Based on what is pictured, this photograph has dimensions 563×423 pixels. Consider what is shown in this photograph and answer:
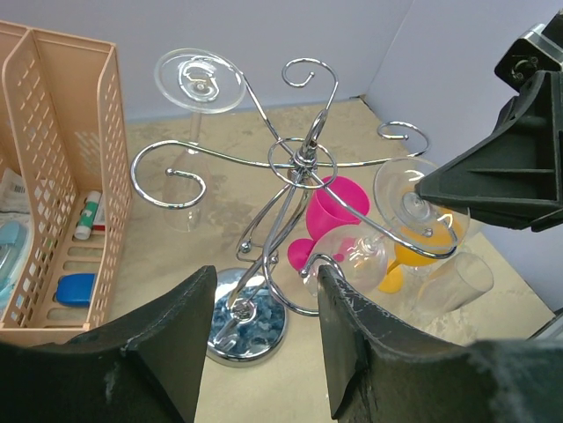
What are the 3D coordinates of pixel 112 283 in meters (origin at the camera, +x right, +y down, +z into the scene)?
(-0.243, 0.096, 0.475)

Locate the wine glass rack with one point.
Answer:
(302, 165)

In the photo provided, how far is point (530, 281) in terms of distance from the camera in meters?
0.742

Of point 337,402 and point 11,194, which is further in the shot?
point 11,194

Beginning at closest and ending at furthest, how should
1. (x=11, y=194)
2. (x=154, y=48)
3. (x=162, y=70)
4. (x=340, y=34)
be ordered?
(x=162, y=70) < (x=11, y=194) < (x=154, y=48) < (x=340, y=34)

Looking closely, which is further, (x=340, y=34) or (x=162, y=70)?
(x=340, y=34)

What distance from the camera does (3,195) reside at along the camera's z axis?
1.562 feet

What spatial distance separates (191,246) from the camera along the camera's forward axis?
562mm

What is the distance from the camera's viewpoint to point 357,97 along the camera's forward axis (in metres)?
1.027

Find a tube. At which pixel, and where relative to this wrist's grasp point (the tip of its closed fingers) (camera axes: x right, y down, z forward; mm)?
(88,218), offset (-292, -19, 368)

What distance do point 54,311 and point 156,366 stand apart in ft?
1.541

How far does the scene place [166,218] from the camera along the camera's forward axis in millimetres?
581

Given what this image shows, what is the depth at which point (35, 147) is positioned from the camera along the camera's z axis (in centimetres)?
38.9

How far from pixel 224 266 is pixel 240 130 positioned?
0.346 m

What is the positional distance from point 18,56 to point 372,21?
75.4 centimetres

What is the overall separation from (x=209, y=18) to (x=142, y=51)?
140 mm

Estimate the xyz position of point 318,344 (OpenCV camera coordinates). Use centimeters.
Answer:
(4.9, 19.7, 51.9)

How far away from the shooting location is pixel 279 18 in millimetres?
703

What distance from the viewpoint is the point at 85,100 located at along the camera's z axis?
426mm
